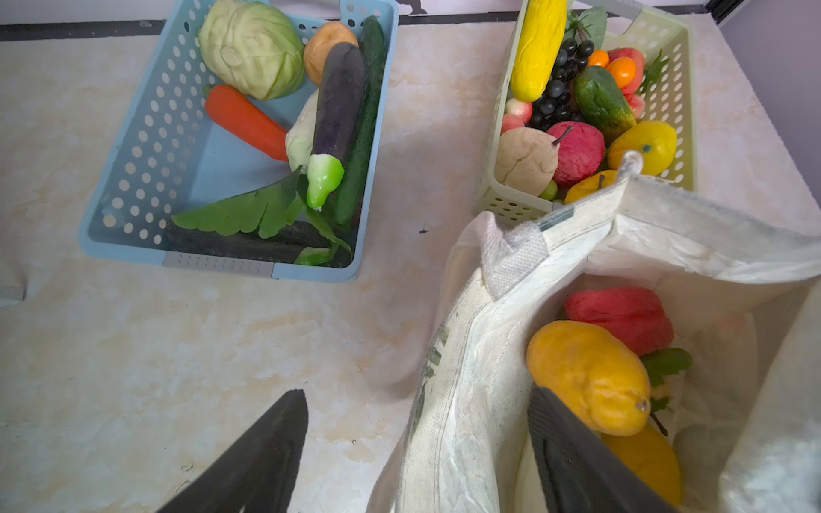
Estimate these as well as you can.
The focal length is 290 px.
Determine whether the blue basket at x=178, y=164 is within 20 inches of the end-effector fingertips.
yes
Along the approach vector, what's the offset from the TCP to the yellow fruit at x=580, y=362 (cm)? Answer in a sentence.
The along-axis distance from the fingertips to the yellow fruit at x=580, y=362 works out to 7.6 centimeters.
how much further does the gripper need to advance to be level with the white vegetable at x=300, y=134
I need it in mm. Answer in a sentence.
Counting only the direction the gripper points, the white vegetable at x=300, y=134 is ahead of the jaw tips by 219 millimeters.
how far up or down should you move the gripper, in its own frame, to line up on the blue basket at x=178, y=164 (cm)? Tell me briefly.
It's 2.5 centimeters up in the gripper's frame.
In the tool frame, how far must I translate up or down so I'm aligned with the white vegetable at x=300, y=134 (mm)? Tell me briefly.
The gripper should go 53 millimeters up.
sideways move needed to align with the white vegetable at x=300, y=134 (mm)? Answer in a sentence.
Relative to the jaws, the side-to-side position of the white vegetable at x=300, y=134 is 102 millimeters left.
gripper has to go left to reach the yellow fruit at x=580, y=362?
no
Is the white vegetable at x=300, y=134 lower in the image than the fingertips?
No.
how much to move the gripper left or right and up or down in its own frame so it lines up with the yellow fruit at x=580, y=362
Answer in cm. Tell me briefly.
Move the gripper 11.2 centimeters right and 6.5 centimeters down.
